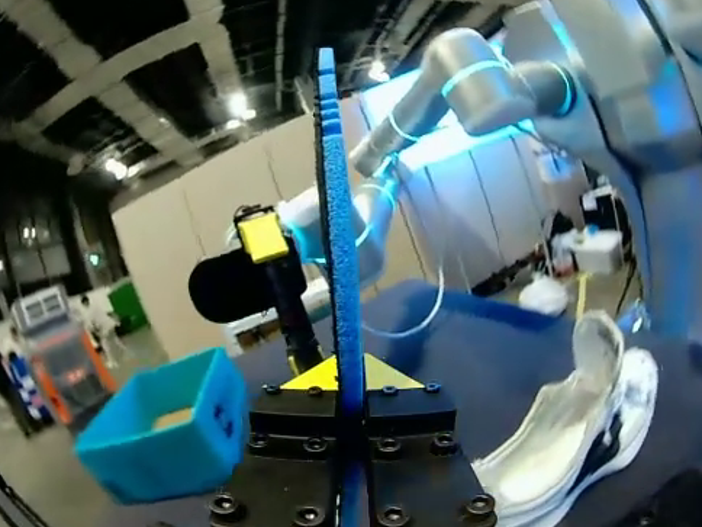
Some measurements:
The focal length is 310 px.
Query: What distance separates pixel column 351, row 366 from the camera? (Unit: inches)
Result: 3.4 in.
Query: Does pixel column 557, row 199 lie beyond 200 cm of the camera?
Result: Yes.
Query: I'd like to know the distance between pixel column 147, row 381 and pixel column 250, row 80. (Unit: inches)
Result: 239.5 in.
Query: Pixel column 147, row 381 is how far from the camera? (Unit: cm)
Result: 65.0 cm.
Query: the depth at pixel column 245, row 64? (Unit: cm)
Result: 461.0 cm.
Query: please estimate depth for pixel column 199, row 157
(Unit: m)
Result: 6.081 m.
